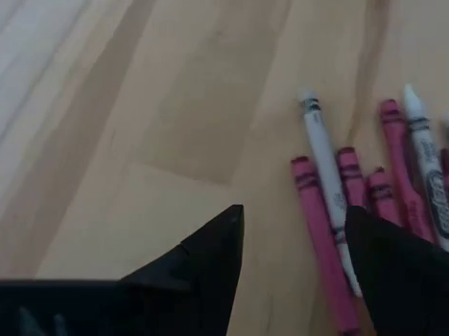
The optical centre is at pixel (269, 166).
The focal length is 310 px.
Report the 3D vector pointing from the gripper's fingertips to the pink crayon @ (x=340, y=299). Axes: x right, y down, z forward. Units: inches.
Answer:
0.6, 1.2, 0.2
